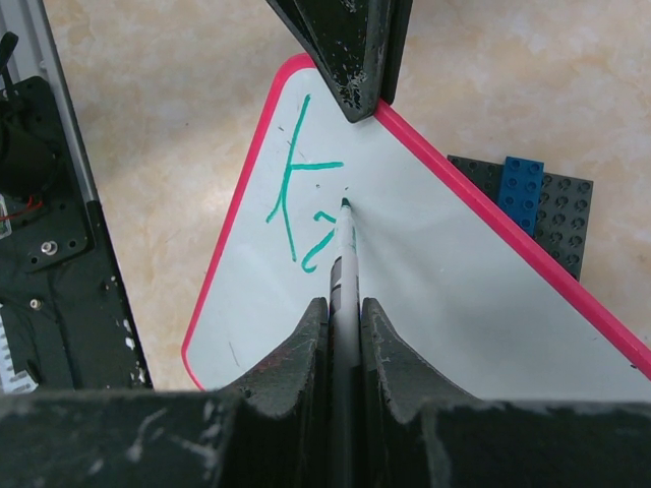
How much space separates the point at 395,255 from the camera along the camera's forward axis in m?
0.178

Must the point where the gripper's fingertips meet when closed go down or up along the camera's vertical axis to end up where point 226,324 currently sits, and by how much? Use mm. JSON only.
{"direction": "down", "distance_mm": 32}

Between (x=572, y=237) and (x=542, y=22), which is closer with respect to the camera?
(x=572, y=237)

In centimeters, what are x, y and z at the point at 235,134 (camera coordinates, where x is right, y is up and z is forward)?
(-8.6, 10.6, 43.6)

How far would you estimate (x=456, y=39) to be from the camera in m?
0.413

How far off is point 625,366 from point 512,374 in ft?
0.132

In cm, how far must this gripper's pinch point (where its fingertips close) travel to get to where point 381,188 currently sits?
5.1

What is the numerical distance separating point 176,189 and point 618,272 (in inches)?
16.03

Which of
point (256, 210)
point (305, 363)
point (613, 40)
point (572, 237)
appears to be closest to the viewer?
point (305, 363)

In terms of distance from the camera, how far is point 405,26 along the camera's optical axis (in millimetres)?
146

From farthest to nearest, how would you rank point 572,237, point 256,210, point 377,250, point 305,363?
point 572,237 → point 256,210 → point 377,250 → point 305,363

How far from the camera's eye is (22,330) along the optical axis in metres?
0.430

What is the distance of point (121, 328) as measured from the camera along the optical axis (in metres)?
0.418

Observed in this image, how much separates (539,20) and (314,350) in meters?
0.441

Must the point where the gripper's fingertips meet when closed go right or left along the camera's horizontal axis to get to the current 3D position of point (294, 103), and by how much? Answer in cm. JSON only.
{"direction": "left", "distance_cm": 2.1}

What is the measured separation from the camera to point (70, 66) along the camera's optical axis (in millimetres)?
484

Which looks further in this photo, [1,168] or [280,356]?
[1,168]

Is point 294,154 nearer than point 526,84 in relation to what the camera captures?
Yes

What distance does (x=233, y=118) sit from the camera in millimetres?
439

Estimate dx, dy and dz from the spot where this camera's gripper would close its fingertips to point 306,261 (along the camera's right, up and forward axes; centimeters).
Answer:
(-1.7, 1.3, 7.0)

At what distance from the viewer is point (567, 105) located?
0.383 meters

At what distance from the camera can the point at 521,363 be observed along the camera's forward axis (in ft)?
0.520

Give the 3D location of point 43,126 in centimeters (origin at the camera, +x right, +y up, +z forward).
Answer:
(-28.3, 11.8, 46.3)

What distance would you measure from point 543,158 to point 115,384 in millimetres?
437

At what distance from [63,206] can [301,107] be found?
358 mm

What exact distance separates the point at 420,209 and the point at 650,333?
0.303 meters

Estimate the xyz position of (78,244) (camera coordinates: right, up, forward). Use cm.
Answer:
(-23.1, -0.1, 43.2)
